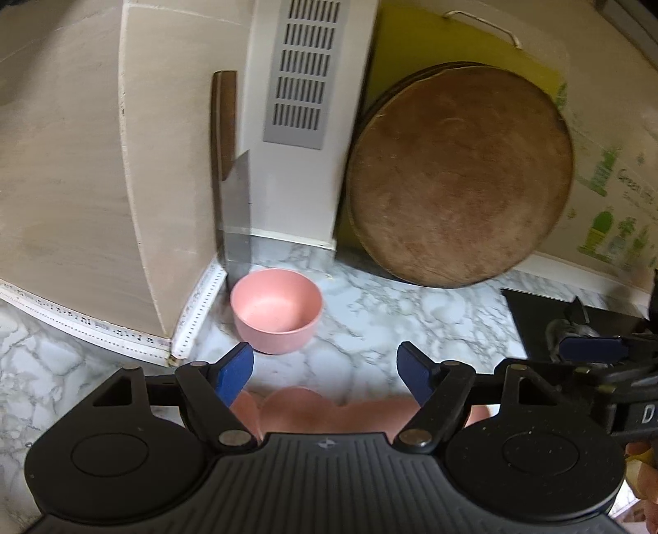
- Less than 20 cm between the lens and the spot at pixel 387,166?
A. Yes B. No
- B
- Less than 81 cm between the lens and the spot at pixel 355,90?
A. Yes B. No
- A
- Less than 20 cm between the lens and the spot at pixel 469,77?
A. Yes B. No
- B
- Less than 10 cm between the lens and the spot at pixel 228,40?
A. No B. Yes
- A
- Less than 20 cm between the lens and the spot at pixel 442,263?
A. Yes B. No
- B
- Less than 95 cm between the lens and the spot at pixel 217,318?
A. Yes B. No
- A
